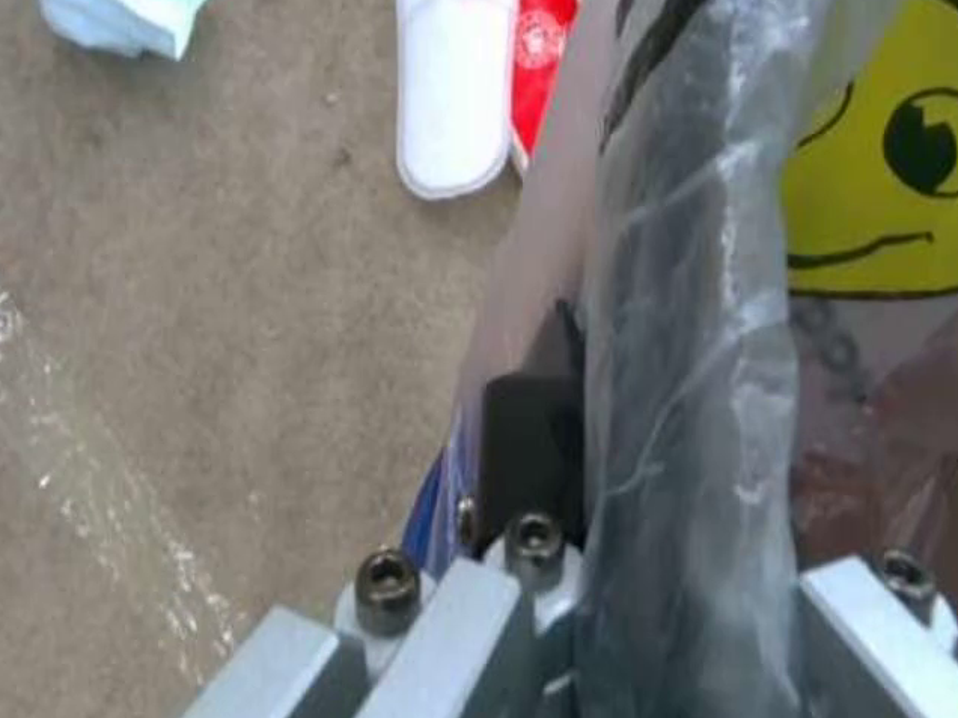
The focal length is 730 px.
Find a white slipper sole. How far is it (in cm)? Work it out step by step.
Location: (455, 83)
Endpoints: (396, 11), (517, 11)
Apparent size = 517 − 396 = 121 px
Physical size ≈ 9.5 cm
Distance from the camera = focal length × physical size ÷ apparent size = 730 × 9.5 ÷ 121 = 57.3 cm
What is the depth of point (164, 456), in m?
0.448
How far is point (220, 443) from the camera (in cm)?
45.9
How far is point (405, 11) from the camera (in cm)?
57.8
